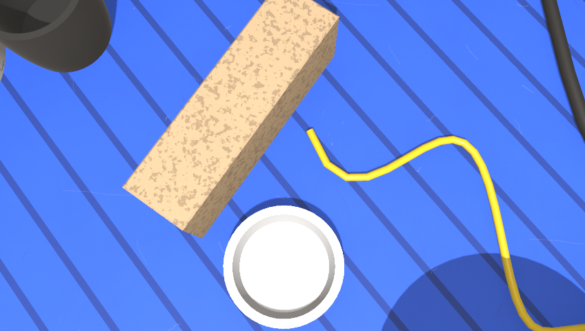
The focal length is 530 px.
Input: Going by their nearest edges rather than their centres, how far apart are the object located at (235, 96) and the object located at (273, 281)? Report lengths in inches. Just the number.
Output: 0.5
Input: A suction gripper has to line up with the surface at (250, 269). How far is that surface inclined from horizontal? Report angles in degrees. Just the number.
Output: 0
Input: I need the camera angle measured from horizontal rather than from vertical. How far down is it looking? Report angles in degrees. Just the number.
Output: 78
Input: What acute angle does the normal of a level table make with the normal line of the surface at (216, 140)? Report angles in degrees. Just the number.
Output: 0
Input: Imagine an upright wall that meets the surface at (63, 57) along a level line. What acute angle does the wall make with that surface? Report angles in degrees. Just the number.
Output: 4
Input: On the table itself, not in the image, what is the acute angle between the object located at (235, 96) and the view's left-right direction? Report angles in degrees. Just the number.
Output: 55
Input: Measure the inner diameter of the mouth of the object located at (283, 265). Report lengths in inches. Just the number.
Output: 1.8
